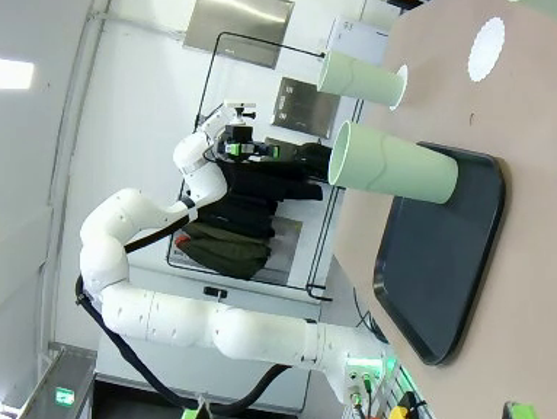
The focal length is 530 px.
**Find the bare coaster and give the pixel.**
(487, 48)

